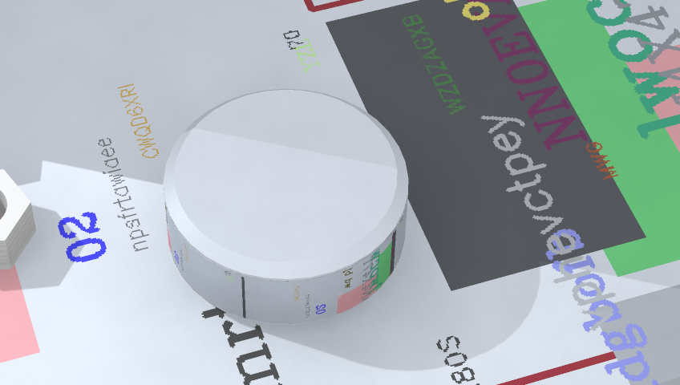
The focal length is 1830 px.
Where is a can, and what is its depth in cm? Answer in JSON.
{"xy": [285, 206], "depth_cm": 62.2}
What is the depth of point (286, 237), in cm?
61.4
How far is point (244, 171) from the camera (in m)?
0.631
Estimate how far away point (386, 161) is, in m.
0.635
